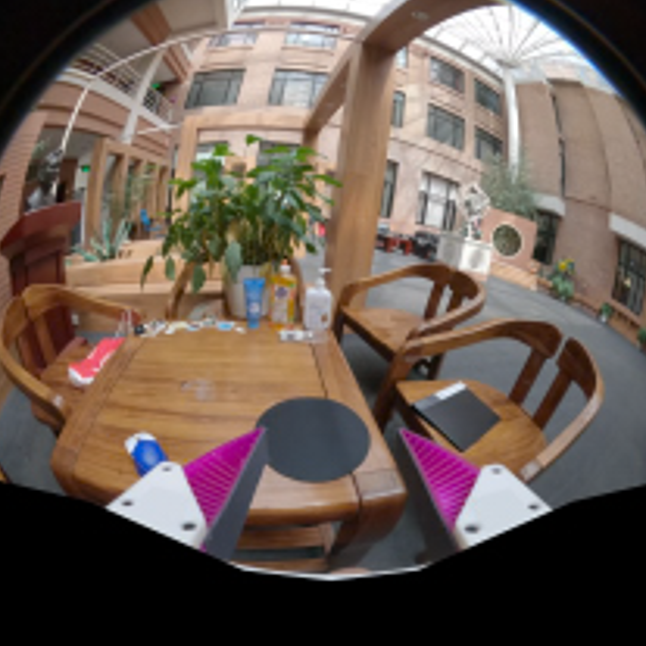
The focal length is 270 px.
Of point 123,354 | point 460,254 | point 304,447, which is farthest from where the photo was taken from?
point 460,254

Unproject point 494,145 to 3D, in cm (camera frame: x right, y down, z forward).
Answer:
(522.7, -561.1, 571.5)

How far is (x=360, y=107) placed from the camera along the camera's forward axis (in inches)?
57.82

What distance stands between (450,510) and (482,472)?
3.1 cm

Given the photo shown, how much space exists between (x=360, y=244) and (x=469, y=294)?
0.878m

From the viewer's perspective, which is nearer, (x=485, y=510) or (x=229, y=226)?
(x=485, y=510)

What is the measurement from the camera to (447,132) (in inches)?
220.91

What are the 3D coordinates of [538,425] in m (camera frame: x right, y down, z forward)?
(0.838, 0.394, 0.750)

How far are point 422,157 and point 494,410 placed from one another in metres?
7.312

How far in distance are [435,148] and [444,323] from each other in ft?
23.622

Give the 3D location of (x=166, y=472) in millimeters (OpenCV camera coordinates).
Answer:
(-68, 63, 89)

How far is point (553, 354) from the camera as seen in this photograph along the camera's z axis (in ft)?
2.512

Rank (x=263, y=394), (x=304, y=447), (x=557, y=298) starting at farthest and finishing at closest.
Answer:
(x=557, y=298) → (x=263, y=394) → (x=304, y=447)

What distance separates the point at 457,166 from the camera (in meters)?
6.108

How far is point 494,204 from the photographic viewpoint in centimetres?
628.7

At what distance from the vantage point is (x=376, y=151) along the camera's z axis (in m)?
1.608

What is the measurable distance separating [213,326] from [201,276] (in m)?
0.390

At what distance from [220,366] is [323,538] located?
2.062 feet

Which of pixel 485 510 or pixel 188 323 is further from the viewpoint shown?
pixel 188 323

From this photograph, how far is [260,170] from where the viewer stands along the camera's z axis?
1118 mm

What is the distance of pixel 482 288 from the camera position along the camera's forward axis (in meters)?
1.238

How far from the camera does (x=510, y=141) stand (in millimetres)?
5221

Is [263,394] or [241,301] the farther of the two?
[241,301]
